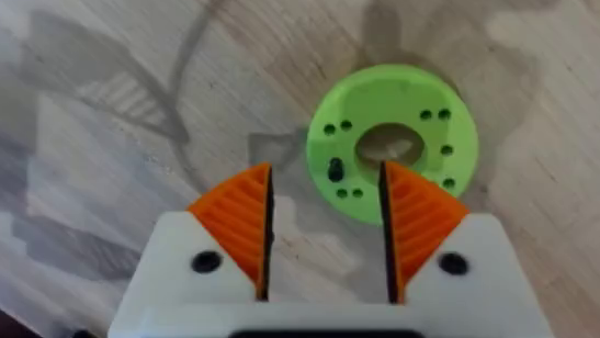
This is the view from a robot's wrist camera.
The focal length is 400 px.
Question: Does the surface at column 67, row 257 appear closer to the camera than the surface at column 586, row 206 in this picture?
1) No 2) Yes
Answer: 1

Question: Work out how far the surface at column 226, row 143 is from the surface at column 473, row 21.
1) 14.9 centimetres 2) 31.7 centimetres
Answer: 1

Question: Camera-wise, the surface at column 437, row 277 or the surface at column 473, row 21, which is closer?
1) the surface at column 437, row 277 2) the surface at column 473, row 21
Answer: 1

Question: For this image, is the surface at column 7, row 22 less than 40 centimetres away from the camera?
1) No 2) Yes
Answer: 2

